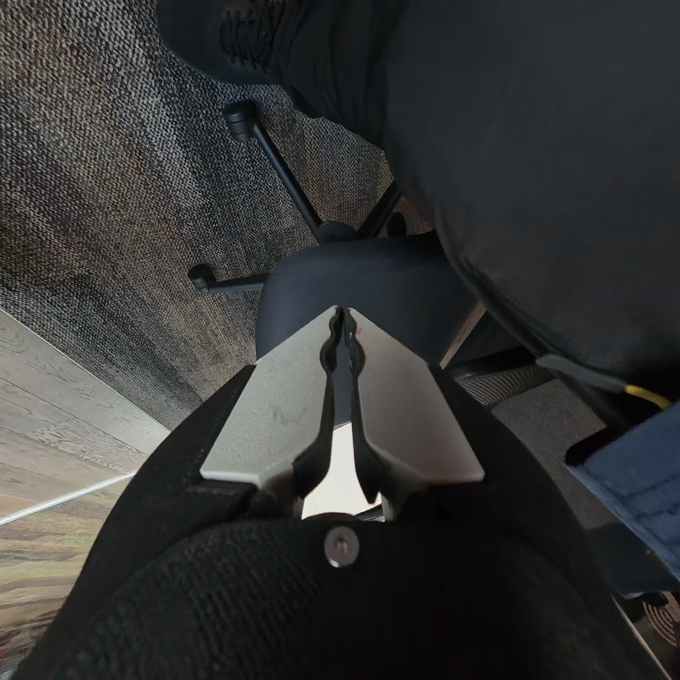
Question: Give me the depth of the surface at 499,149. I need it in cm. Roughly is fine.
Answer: Its depth is about 14 cm.

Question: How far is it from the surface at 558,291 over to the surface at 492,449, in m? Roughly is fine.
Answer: That's roughly 0.10 m.

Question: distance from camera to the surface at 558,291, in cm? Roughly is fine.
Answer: 14 cm, roughly.

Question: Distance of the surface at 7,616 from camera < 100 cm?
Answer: no

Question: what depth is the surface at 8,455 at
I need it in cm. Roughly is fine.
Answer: Depth: 109 cm.

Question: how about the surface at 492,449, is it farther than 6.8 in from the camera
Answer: no

